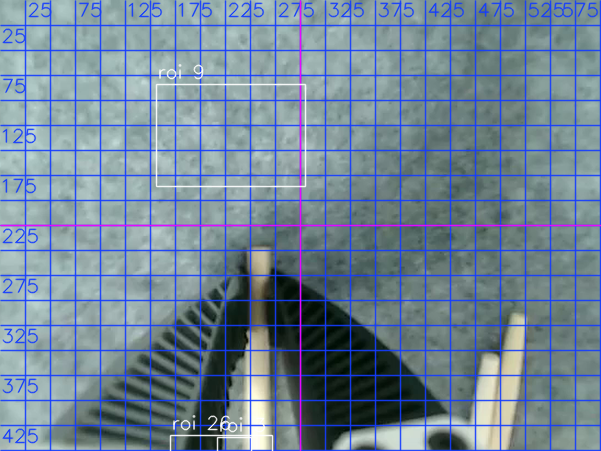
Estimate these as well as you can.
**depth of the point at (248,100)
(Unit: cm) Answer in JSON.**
{"value_cm": 10.3}

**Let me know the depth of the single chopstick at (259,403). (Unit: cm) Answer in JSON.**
{"value_cm": 12.1}

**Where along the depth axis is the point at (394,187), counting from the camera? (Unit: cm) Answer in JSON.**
{"value_cm": 11.2}

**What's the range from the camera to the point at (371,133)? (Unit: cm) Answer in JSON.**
{"value_cm": 10.8}

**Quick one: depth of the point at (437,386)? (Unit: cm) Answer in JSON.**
{"value_cm": 12.8}

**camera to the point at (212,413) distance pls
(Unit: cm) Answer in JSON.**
{"value_cm": 9.2}

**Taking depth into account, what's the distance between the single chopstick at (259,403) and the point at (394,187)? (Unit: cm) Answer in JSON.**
{"value_cm": 6.1}

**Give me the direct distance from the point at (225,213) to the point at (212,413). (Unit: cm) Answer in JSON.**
{"value_cm": 4.1}

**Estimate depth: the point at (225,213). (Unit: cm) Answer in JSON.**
{"value_cm": 10.8}

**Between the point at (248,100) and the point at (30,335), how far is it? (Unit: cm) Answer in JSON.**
{"value_cm": 7.1}

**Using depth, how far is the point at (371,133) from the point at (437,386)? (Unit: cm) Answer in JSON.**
{"value_cm": 6.8}

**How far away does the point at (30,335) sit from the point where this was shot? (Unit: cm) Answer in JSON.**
{"value_cm": 11.0}

